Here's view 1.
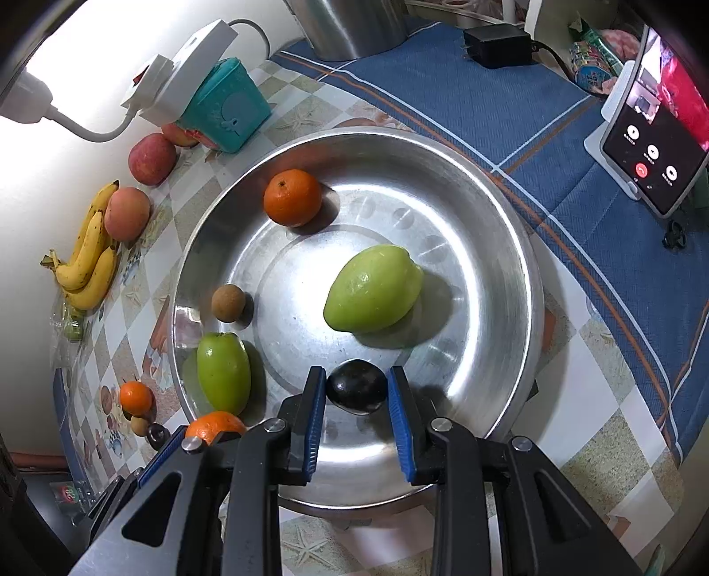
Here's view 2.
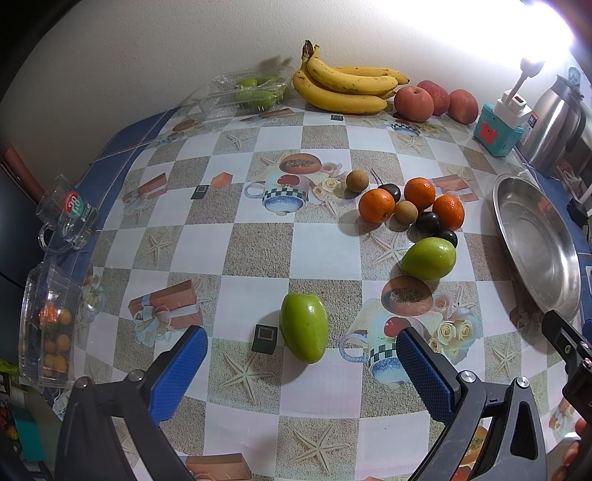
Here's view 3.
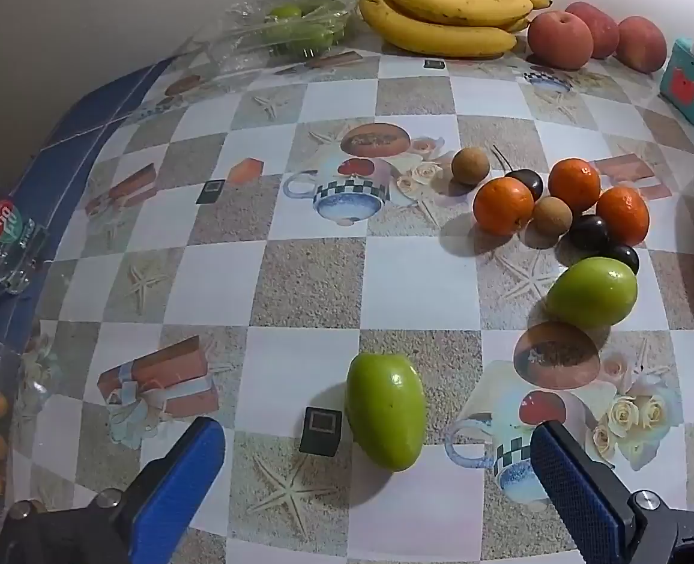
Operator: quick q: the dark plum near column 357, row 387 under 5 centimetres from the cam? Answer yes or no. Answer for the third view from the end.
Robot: No
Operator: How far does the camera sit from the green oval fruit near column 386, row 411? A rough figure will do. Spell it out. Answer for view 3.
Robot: Fifteen centimetres
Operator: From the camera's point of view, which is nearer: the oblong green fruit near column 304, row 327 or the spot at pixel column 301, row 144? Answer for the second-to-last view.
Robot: The oblong green fruit near column 304, row 327
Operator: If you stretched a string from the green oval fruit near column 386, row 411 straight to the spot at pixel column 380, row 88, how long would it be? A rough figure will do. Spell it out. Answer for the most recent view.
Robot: Twenty-eight centimetres
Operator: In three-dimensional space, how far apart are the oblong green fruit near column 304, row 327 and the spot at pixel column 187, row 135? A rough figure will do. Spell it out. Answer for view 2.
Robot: Thirty-nine centimetres
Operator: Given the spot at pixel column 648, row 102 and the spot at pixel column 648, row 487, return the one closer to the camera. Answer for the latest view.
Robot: The spot at pixel column 648, row 487
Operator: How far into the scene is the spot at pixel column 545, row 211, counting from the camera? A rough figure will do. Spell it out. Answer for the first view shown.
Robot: Fourteen centimetres
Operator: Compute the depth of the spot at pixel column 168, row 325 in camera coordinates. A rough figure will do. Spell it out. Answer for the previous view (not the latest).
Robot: Twenty centimetres
